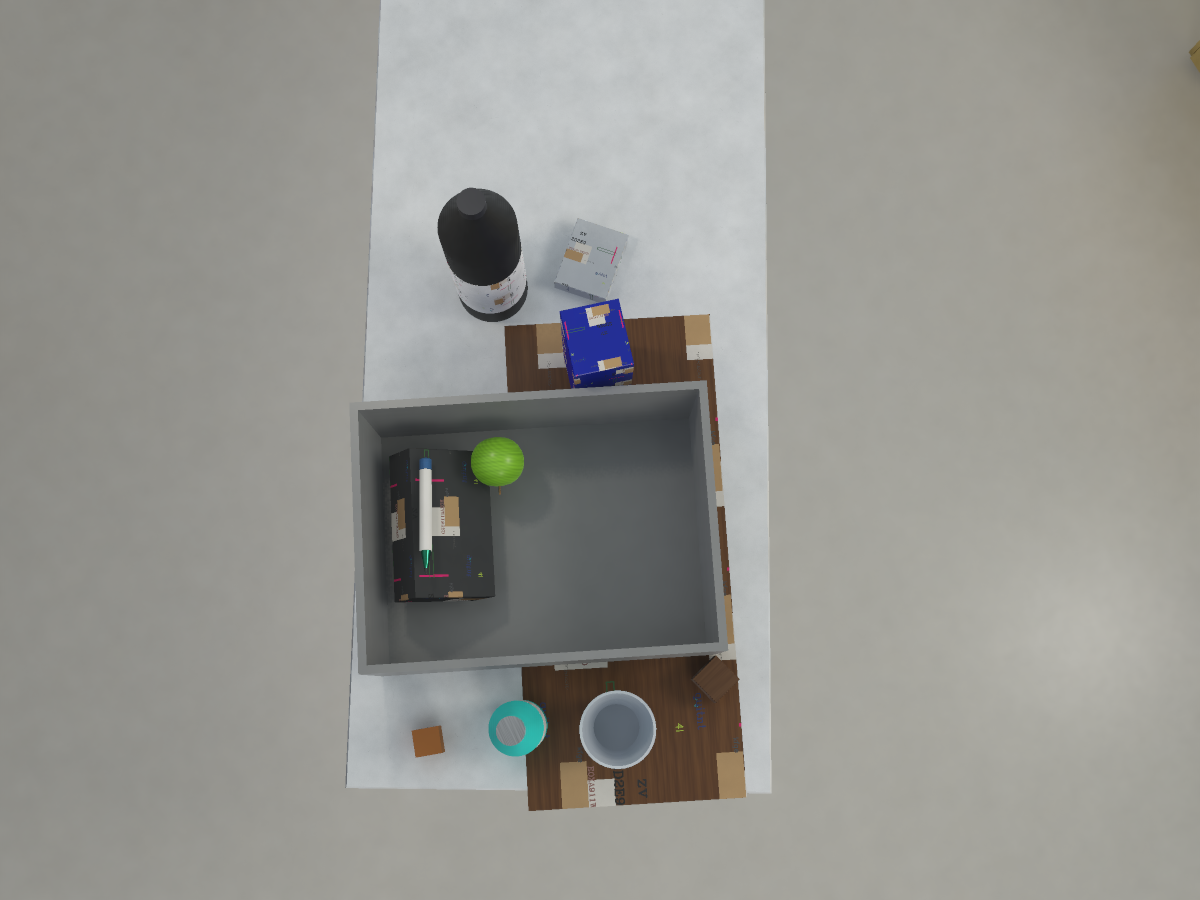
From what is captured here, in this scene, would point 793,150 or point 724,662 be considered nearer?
point 724,662

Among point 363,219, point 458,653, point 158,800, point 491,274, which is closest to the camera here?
point 491,274

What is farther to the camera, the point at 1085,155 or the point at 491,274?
the point at 1085,155

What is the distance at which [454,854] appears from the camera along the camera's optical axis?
2.403 m

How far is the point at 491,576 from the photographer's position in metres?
1.607

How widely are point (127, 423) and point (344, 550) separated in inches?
18.67

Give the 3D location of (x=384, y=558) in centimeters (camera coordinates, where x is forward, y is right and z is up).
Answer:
(165.0, -26.1, -13.1)

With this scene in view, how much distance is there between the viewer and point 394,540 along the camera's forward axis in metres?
1.600

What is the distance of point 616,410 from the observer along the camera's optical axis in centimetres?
161.4

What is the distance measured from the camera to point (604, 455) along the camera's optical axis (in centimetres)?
168.2

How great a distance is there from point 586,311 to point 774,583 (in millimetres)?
1110

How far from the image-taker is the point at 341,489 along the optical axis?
2.516 m

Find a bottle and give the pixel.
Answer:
(484,253)

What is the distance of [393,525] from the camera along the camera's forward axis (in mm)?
1604

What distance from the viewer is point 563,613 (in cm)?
164.8

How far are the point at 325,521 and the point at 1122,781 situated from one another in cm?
150.8

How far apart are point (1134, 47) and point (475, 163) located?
5.174ft

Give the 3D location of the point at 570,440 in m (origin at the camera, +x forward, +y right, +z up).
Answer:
(1.685, -0.036, 0.012)
